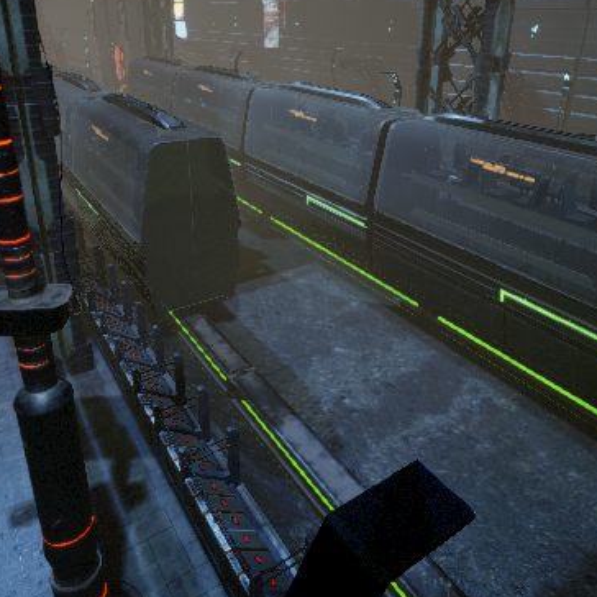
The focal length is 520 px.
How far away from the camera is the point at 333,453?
35.8 ft

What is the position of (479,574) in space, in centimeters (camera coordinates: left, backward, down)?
(-305, -967, 452)

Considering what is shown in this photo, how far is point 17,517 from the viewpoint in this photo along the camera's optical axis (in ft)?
30.3

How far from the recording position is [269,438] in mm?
11983

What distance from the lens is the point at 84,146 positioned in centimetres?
1874

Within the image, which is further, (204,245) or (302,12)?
(302,12)

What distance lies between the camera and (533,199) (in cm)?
1169

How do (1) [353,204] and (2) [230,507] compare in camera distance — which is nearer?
(2) [230,507]

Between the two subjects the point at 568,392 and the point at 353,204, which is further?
the point at 353,204

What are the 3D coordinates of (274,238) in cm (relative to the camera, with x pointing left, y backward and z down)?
(99, -2194, -263)

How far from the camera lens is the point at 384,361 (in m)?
14.7

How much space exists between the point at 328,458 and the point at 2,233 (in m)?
7.76

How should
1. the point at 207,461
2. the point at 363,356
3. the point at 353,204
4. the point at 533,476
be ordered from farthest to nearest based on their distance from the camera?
the point at 353,204 > the point at 363,356 > the point at 533,476 > the point at 207,461

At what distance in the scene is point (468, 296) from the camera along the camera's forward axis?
13644 millimetres

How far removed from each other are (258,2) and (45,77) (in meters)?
46.3

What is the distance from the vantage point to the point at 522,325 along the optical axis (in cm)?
1252

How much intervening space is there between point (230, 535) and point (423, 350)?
8.93 metres

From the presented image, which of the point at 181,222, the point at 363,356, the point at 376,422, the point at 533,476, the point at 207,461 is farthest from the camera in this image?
the point at 363,356

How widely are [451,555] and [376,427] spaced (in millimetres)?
3168

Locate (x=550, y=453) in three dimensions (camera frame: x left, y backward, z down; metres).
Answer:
(-5.44, -11.96, 3.22)

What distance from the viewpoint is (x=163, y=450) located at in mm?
9770

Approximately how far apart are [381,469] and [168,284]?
23.1 feet

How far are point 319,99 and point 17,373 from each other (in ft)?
127
